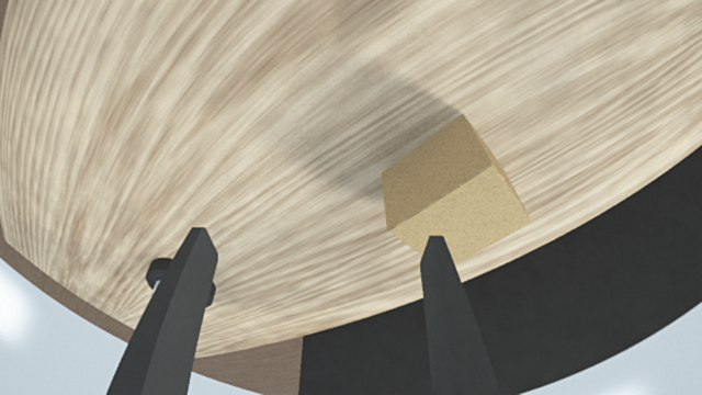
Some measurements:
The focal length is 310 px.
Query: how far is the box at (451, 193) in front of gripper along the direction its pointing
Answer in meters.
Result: Roughly 0.057 m
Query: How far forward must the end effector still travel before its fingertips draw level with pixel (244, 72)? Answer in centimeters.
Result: Roughly 11.1 cm
